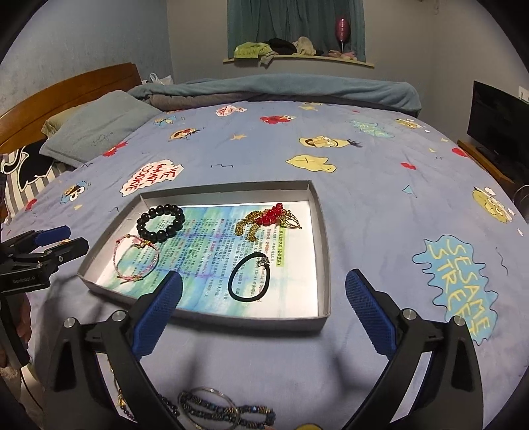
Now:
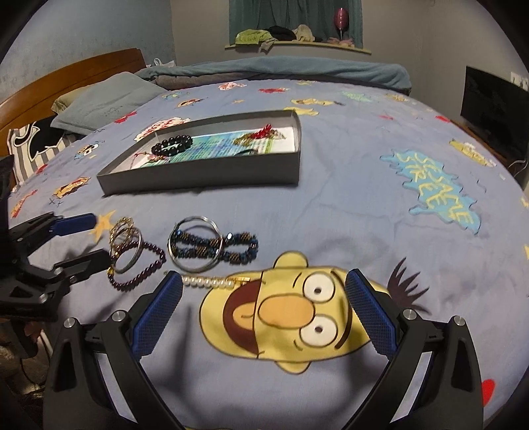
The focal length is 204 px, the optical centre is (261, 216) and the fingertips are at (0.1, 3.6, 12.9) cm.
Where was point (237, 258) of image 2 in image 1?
[255, 425]
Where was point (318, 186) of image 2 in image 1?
[345, 328]
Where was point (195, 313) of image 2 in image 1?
out of view
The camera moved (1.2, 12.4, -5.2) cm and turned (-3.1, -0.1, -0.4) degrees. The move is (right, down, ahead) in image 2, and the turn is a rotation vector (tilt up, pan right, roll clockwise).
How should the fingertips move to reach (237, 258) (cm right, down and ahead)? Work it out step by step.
Same point in image 1: (255, 425)
Lens distortion: too large to triangulate
Depth by eye ≈ 15.2 cm
Right of the camera = (x - centre x) * depth / focal length = (237 - 261) * 15.2 / 204 = -1.8 cm
Down from the camera = (y - centre y) * depth / focal length = (258 - 216) * 15.2 / 204 = 3.1 cm
From the fingertips = (right, down, depth) - fingertips = (-1.8, 3.1, 15.2) - (0.1, 3.6, 12.9) = (-1.9, -0.5, 2.3) cm
Between the fingers? no
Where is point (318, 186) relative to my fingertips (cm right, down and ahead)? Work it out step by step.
Same point in image 1: (345, 328)
Lens distortion: too large to triangulate
Depth by eye ≈ 20.4 cm
Right of the camera ≈ 5.9 cm
Down from the camera ≈ -3.2 cm
From the fingertips = (right, down, depth) - fingertips = (5.9, -3.2, 20.4) - (0.1, 3.6, 12.9) = (5.8, -6.8, 7.5) cm
Between the fingers? no
